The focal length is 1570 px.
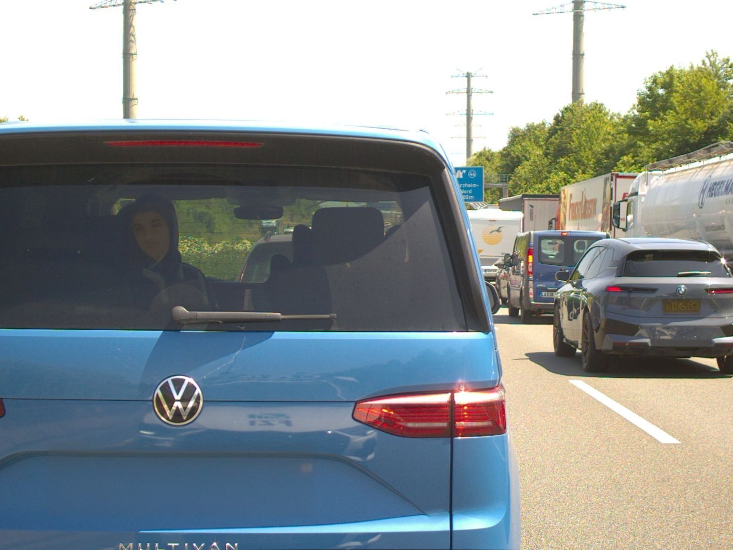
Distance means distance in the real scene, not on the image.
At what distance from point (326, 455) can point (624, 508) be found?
5483mm

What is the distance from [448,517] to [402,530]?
0.41 ft

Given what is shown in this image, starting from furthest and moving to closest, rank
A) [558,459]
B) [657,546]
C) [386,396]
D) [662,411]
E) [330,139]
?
[662,411] > [558,459] > [657,546] > [330,139] > [386,396]

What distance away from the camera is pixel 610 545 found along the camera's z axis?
808 cm

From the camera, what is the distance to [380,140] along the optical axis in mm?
4494

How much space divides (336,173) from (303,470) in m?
0.78

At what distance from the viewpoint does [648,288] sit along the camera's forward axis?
18555 millimetres

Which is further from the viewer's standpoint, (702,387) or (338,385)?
(702,387)

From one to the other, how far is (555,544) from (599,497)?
1.64 meters

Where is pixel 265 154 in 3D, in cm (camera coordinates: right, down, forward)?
(-26, -31, 409)

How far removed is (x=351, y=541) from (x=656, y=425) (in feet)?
32.6

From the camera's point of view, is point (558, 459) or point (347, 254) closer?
point (347, 254)

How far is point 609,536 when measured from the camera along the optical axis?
330 inches

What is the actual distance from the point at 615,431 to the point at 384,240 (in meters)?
9.48

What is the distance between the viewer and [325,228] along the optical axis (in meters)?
4.18

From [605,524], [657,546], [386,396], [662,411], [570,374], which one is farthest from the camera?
[570,374]

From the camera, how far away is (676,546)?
26.5ft

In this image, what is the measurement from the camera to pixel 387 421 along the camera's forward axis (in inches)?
162

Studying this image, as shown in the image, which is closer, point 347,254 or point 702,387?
point 347,254

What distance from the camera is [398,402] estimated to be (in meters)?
4.12

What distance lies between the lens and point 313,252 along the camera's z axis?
13.7ft

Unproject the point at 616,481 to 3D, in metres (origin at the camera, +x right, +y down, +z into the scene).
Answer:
(1.64, 1.35, 10.30)

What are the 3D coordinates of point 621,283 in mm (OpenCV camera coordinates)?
(3112, 96, 19147)
